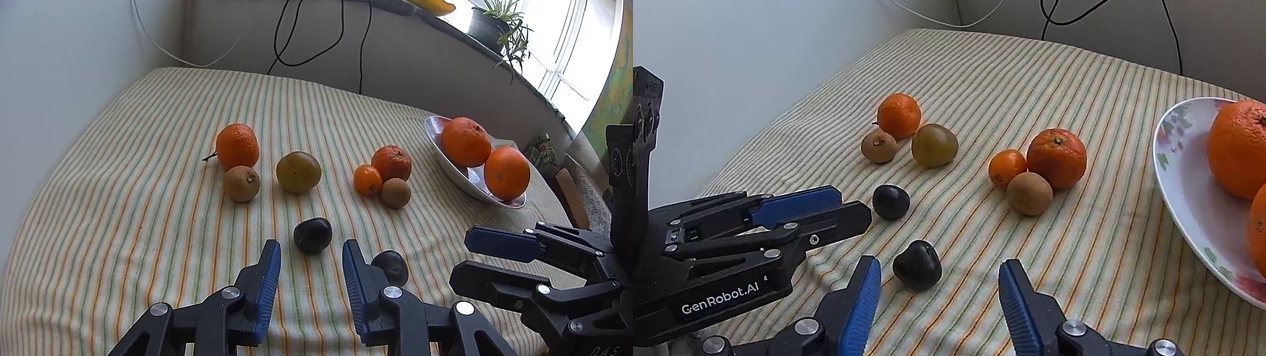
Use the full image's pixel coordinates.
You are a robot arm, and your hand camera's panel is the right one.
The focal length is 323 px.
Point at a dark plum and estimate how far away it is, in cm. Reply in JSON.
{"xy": [891, 201], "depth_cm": 20.3}
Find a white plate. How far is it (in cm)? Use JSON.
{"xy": [1179, 188], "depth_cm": 15.3}
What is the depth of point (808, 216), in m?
0.153
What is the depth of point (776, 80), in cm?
35.4
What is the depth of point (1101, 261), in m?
0.157
